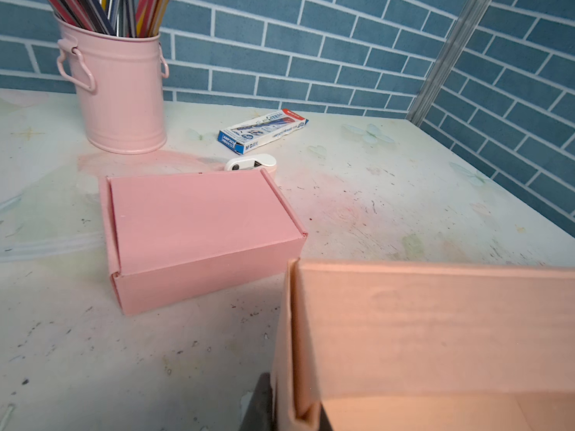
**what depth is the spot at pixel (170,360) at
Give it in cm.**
17.3cm

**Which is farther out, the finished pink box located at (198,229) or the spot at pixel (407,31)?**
the spot at pixel (407,31)

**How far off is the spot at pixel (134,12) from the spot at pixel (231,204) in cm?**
22.8cm

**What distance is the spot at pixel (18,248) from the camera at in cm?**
20.4cm

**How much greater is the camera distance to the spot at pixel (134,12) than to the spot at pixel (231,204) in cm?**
4.8cm

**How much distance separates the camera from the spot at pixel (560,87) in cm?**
54.4cm

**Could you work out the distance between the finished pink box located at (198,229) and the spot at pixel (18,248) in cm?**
14.6cm

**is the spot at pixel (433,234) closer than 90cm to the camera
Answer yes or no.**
yes

